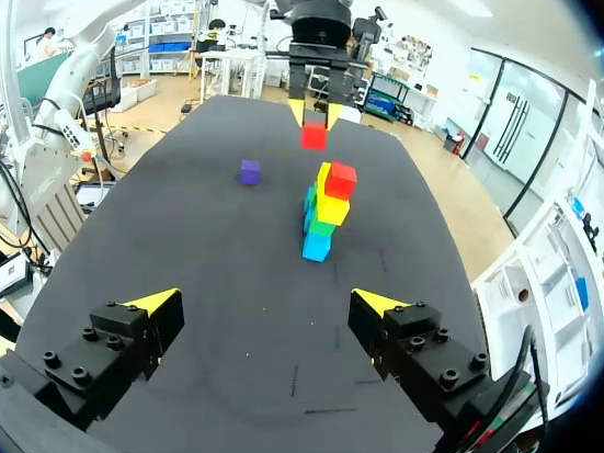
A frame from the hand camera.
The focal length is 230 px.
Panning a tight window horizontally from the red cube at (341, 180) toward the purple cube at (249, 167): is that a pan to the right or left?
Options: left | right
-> left
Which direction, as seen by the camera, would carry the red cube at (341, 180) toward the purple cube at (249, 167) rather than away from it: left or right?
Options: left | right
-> left
